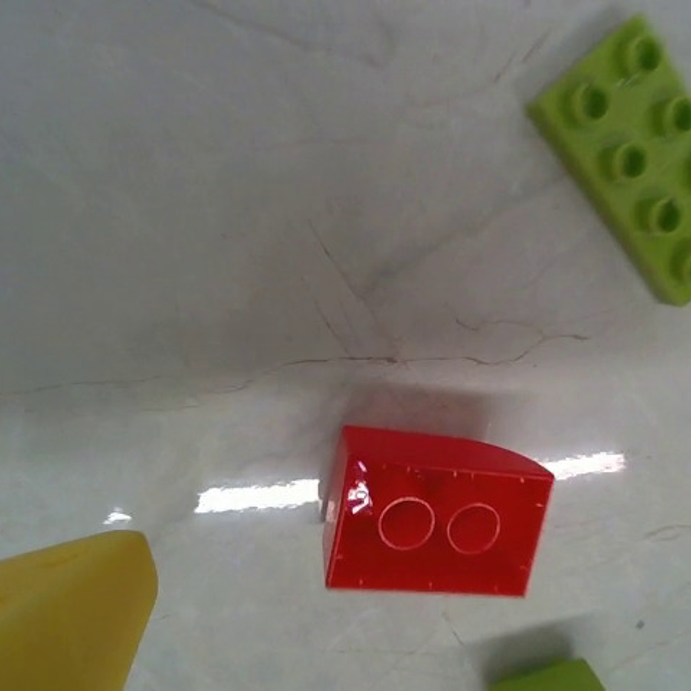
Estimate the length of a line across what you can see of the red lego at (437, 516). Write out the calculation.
Actual size ≈ 3.5 cm
Edge pixels: (429, 590), (446, 437)
Size in pixels = √((446 - 429)² + (590 - 437)²) = 154 px
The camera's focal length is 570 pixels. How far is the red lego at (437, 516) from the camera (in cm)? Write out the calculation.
Distance = focal length × actual size / size in pixels = 570 × 3.5 / 154 = 13.0 cm
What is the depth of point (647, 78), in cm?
12.8
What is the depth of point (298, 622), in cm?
14.8
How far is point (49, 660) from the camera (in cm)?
7.0
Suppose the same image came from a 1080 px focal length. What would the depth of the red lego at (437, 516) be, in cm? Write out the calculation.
Distance = focal length × actual size / size in pixels = 1080 × 3.5 / 154 = 24.5 cm
